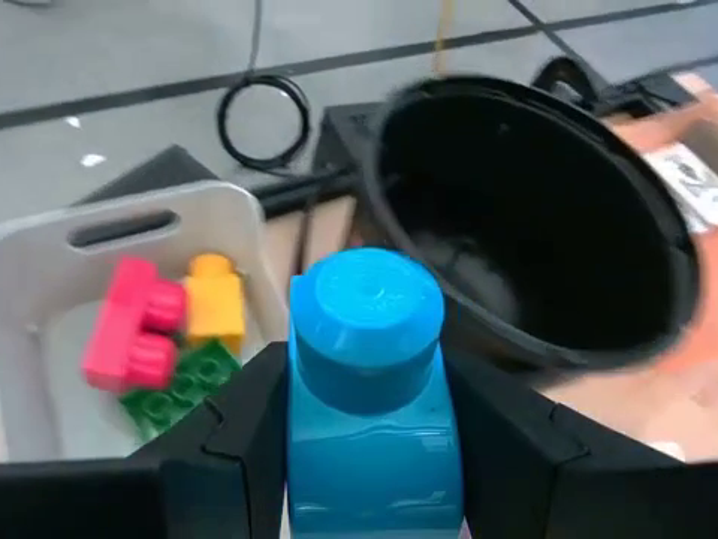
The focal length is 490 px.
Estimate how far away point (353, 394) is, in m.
0.081
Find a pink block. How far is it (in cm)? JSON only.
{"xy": [132, 328], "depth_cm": 24.1}
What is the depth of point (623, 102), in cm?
51.5
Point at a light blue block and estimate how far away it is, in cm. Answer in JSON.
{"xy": [367, 381], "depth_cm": 7.8}
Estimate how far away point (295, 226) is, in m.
0.359
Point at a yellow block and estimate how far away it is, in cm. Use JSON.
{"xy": [213, 294], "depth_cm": 28.4}
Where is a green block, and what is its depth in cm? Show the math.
Position in the image: (172, 391)
Edges: (133, 422), (226, 351)
Size in pixels = √((226 − 133)² + (422 − 351)²) = 117 px
Real size ≈ 6.0 cm
Distance from the camera = focal length × real size / size in pixels = 490 × 6.0 / 117 = 25.1 cm
